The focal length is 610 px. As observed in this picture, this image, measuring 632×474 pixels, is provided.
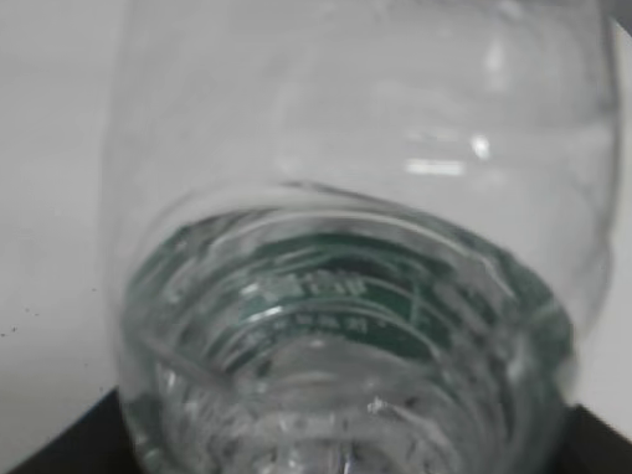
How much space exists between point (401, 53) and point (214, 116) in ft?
0.544

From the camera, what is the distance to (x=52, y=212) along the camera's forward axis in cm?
26.2

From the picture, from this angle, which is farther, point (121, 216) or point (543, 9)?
point (543, 9)

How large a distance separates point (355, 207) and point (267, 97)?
13.2 cm

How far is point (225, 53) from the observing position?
16.46 inches

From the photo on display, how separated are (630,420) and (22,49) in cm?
41.9

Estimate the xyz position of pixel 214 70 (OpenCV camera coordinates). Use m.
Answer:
(-0.067, -0.110, 0.397)

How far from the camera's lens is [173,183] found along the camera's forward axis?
11.24 inches

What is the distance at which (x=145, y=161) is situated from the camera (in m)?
0.300

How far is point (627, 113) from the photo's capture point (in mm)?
378

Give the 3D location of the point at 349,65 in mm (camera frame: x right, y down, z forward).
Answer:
(23, -119, 418)

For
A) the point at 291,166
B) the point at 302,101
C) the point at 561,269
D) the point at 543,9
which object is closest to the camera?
the point at 561,269

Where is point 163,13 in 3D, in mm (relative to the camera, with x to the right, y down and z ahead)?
(-126, -184, 496)

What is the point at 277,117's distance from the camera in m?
0.348

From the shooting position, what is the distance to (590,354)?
20.7 cm

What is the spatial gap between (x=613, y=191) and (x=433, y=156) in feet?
0.293

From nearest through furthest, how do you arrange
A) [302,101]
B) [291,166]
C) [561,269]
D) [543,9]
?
[561,269]
[291,166]
[302,101]
[543,9]

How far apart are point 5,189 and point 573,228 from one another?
25.3cm

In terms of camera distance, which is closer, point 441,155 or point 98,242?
point 98,242

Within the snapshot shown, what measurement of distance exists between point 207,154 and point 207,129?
2.8 centimetres

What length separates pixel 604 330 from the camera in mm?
220

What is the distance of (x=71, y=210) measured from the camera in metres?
0.264
